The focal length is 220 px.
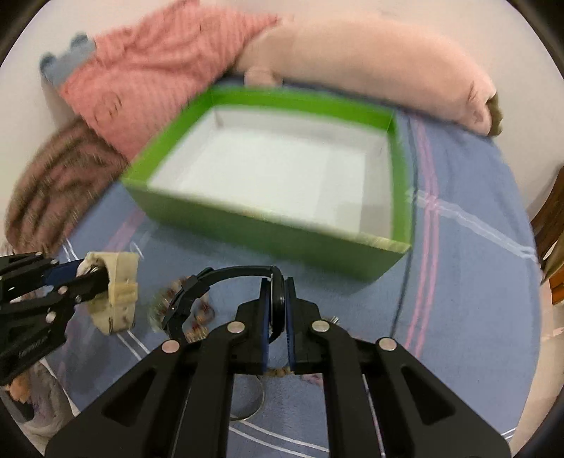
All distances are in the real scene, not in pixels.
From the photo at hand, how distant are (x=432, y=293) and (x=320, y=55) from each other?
0.464 metres

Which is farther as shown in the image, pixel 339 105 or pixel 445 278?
pixel 339 105

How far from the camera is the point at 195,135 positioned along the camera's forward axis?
0.938ft

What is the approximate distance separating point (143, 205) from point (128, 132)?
169 mm

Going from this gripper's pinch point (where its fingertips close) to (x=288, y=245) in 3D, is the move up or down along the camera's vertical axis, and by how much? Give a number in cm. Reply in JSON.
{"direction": "up", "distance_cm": 2.4}

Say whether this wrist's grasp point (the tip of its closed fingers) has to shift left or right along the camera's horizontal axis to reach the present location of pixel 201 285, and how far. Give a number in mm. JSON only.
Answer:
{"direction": "left", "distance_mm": 49}

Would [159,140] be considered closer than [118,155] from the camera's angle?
Yes

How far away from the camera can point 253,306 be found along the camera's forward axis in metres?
0.094

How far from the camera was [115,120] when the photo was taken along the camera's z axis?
24.3cm

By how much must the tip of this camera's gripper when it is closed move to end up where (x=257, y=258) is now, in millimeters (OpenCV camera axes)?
(-22, -8, 85)

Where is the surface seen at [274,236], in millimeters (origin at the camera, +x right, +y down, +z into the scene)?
(-3, 5, 174)

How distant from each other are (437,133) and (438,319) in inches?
14.93

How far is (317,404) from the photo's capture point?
0.141 m

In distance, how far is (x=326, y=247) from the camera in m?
0.164

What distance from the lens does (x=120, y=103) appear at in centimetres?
24.3

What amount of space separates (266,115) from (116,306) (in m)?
0.303

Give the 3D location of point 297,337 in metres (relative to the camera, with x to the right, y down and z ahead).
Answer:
(0.007, 0.041, 0.075)

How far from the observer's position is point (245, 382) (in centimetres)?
15.3

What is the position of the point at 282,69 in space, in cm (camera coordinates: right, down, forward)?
(1.0, -36.0, 38.8)

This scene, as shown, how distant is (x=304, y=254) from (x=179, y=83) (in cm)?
43.5

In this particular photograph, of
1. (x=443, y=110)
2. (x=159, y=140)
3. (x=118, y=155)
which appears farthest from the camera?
(x=443, y=110)

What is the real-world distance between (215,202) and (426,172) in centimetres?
30.8

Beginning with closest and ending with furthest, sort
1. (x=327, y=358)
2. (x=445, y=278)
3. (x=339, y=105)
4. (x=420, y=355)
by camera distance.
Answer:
(x=327, y=358), (x=420, y=355), (x=445, y=278), (x=339, y=105)

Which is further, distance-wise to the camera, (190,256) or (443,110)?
(443,110)

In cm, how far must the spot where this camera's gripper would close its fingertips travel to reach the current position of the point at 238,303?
8.0

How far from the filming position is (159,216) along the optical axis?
22.4 centimetres

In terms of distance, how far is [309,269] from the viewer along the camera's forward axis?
0.206 m
